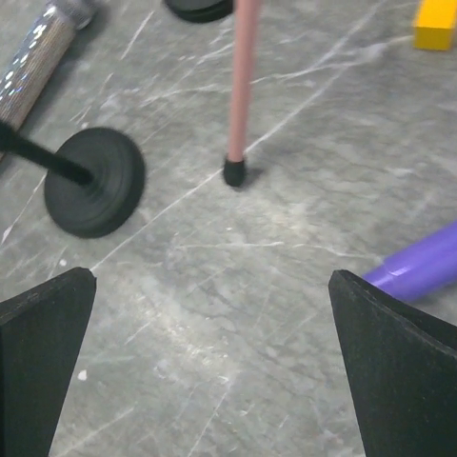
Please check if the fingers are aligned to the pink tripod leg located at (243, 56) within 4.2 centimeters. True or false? true
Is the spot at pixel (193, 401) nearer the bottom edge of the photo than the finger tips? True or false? true
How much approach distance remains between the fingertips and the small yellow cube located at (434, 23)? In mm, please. approximately 212 millimeters
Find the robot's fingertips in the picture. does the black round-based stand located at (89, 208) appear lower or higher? higher
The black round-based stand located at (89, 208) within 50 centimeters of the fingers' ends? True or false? true
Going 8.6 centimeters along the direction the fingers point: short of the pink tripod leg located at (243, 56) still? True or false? true
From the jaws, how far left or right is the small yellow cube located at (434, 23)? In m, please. 0.152 meters right
